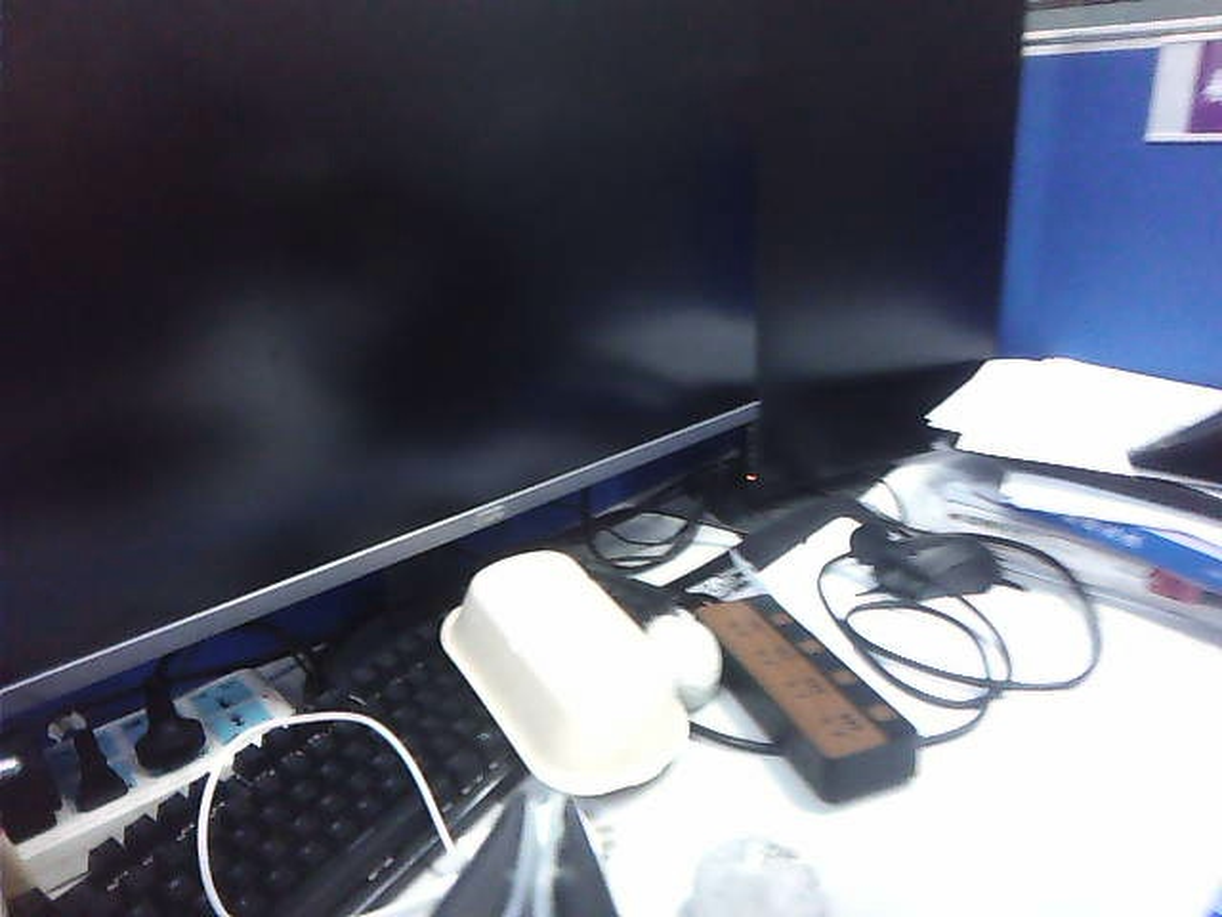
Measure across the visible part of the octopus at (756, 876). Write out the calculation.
Physical span ≈ 6.0 cm
Edge pixels: (695, 876), (818, 876)
Span in the image = 818 − 695 = 123 px
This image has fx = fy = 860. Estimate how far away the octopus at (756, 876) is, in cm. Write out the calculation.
Depth = focal length × physical span ÷ span in the image = 860 × 6.0 ÷ 123 = 42.0 cm
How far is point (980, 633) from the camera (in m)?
0.687
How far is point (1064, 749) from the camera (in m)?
0.566
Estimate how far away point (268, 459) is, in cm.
49.1
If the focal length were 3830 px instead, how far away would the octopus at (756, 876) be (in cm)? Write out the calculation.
Depth = focal length × physical span ÷ span in the image = 3830 × 6.0 ÷ 123 = 186.8 cm
